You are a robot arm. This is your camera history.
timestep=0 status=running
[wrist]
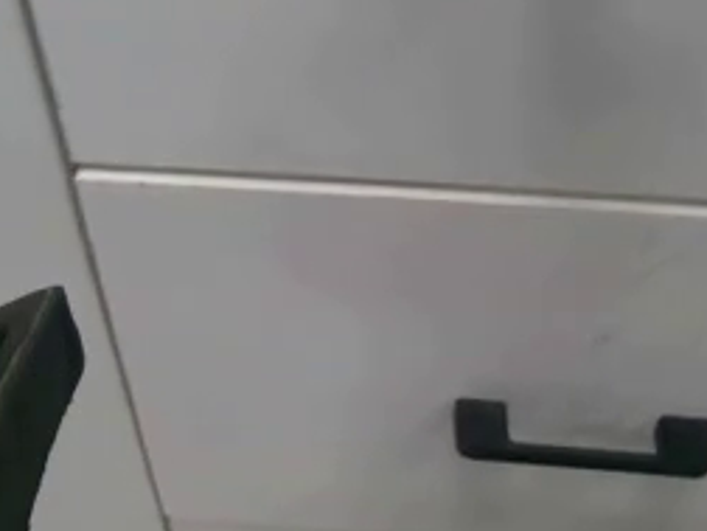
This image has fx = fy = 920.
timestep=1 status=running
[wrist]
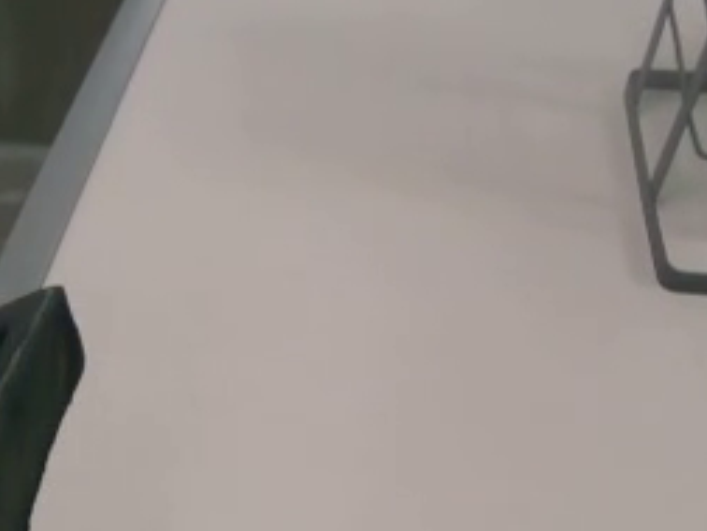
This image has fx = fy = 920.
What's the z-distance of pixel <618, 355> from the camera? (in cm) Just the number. 36.6
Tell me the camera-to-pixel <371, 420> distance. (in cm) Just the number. 34.6
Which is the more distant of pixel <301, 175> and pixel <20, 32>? pixel <20, 32>
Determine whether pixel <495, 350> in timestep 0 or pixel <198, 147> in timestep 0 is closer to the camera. pixel <198, 147> in timestep 0
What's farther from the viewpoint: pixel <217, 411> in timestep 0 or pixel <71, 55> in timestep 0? pixel <217, 411> in timestep 0
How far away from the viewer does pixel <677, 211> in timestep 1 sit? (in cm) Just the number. 42.3
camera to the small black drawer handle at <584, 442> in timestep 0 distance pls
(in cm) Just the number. 37.8
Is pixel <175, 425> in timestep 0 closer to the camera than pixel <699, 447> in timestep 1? No.
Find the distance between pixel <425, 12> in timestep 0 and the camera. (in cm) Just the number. 25.2
